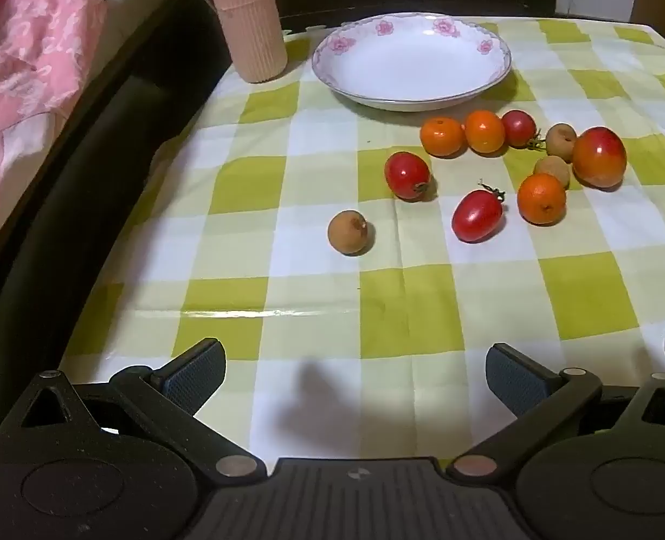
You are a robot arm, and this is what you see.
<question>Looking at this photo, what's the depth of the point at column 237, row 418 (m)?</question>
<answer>About 0.203 meters.</answer>
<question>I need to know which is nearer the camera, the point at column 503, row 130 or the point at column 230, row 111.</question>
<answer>The point at column 503, row 130, it seems.</answer>
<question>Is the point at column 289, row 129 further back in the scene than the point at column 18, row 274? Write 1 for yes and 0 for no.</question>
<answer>1</answer>
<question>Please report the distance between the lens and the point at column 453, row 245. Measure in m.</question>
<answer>Around 0.245 meters.</answer>
